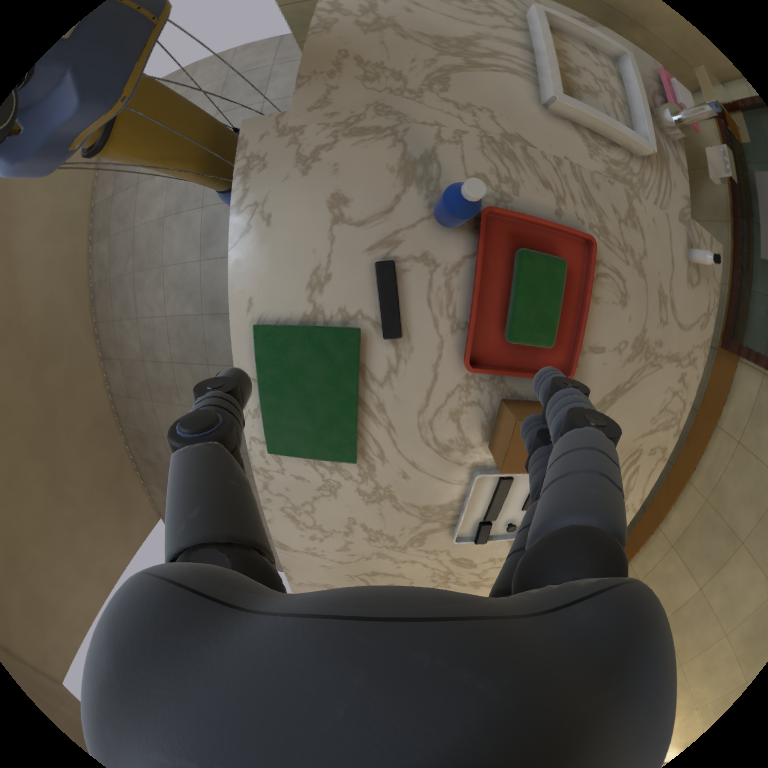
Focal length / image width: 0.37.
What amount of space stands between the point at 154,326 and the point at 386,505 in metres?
1.887

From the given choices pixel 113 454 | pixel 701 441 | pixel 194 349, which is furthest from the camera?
pixel 113 454

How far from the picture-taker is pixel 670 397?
0.617 metres

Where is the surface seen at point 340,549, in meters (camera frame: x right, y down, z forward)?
(-0.151, 0.573, 0.868)

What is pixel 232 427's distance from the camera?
91mm

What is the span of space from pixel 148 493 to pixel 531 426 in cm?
348.2

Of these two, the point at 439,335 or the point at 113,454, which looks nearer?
the point at 439,335

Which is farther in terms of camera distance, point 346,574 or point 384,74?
point 346,574

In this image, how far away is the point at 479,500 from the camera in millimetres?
751

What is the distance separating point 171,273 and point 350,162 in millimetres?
1583

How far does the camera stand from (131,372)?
1.625 metres

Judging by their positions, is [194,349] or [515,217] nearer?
[515,217]

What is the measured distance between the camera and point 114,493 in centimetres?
167.6

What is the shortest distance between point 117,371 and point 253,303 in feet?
7.178

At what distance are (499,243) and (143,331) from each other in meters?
2.188

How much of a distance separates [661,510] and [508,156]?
1.538 metres

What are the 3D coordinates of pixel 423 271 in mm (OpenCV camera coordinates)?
(78, -223, 533)

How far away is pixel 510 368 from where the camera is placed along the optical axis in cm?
59.3

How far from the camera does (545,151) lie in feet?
1.334

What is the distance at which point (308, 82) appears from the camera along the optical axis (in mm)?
359

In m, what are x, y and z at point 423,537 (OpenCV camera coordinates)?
(0.128, 0.497, 0.828)

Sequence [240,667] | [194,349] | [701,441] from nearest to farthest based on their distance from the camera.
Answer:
[240,667]
[701,441]
[194,349]

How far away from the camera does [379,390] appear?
0.634 metres
